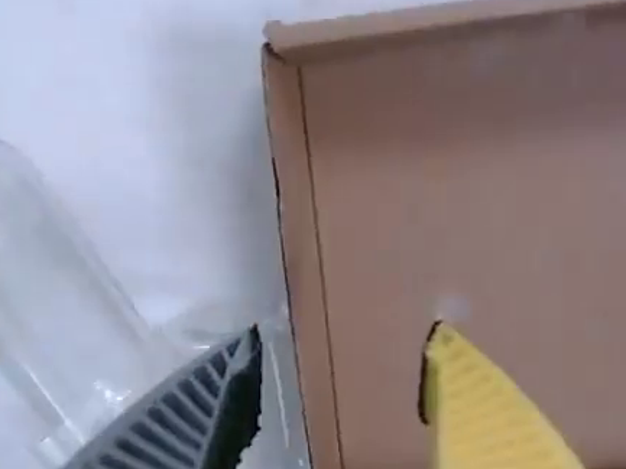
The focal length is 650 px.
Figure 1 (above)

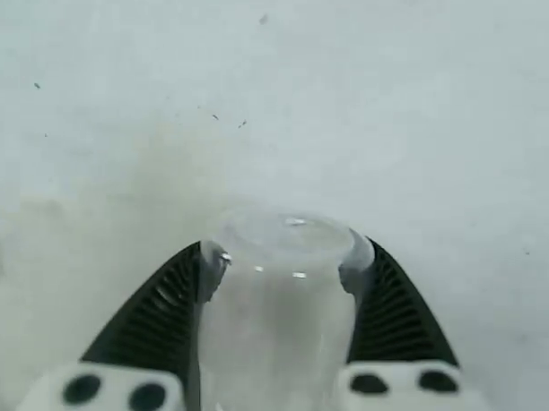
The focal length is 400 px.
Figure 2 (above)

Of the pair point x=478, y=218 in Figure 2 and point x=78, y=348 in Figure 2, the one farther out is point x=78, y=348 in Figure 2.
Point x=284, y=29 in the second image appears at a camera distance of 129 mm.
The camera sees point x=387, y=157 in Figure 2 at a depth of 133 mm.
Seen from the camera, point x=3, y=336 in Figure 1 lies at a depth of 209 mm.
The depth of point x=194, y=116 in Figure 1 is 194 mm.
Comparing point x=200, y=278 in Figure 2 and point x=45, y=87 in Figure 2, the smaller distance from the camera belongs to point x=200, y=278 in Figure 2.
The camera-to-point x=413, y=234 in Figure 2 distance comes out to 138 mm.
